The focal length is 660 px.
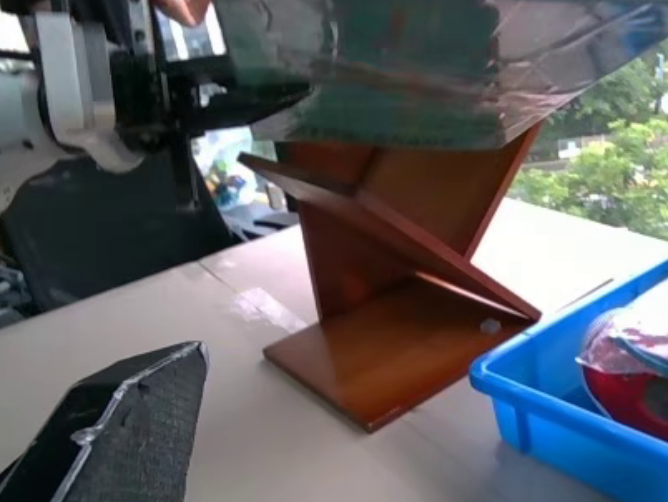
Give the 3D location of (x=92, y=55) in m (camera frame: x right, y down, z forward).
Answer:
(-0.118, -0.096, 0.334)

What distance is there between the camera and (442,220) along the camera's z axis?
0.527 metres

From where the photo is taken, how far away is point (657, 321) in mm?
383

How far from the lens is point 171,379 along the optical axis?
88 millimetres

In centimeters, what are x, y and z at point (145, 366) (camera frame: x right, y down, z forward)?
(-2.3, 1.4, 8.3)

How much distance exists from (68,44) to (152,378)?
284 millimetres

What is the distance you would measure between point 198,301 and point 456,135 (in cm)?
43.1

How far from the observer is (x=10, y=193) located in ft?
1.269

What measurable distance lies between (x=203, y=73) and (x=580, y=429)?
0.271m

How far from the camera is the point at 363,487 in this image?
421 millimetres

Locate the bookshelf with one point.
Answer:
(404,290)

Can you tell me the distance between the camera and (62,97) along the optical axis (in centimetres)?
32.6

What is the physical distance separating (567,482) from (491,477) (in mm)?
47

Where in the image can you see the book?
(439, 37)

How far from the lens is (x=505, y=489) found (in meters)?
0.392

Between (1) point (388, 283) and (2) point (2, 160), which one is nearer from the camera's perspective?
(2) point (2, 160)

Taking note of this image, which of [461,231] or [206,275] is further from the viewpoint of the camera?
[206,275]

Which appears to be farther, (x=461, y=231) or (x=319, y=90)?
(x=461, y=231)

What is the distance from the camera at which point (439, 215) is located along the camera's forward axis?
53.0 cm
